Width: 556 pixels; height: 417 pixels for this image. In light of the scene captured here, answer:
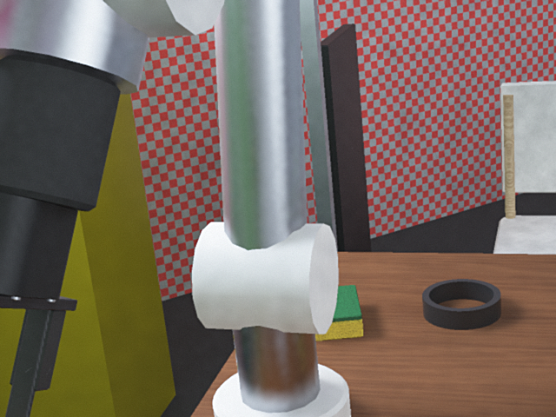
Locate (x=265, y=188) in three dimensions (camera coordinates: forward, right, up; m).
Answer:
(0.815, -0.011, 0.018)

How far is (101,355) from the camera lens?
7.762 ft

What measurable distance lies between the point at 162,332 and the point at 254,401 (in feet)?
6.168

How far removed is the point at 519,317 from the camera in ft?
3.549

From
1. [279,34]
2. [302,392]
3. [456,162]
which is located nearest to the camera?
[279,34]

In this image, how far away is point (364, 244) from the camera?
3126 mm

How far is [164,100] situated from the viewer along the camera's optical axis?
3308 millimetres

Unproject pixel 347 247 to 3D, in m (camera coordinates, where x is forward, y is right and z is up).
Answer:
(2.858, 0.213, -0.119)

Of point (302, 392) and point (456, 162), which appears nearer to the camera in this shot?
point (302, 392)

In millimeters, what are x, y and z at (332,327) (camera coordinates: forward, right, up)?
(1067, 62, -138)

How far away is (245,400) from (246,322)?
0.093 m

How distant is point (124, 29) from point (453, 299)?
788mm

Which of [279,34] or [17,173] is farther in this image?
[279,34]

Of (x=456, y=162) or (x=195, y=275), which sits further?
(x=456, y=162)

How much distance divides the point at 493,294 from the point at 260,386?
0.368 meters

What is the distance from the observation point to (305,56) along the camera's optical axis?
1981 mm

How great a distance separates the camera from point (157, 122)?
3316mm

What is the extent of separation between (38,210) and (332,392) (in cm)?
52.2

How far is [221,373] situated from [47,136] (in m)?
0.635

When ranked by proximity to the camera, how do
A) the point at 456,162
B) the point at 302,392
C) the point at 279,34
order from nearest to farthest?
1. the point at 279,34
2. the point at 302,392
3. the point at 456,162

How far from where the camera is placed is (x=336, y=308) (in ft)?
3.561

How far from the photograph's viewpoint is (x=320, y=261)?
83.4 centimetres

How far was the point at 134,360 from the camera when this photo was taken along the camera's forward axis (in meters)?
2.530
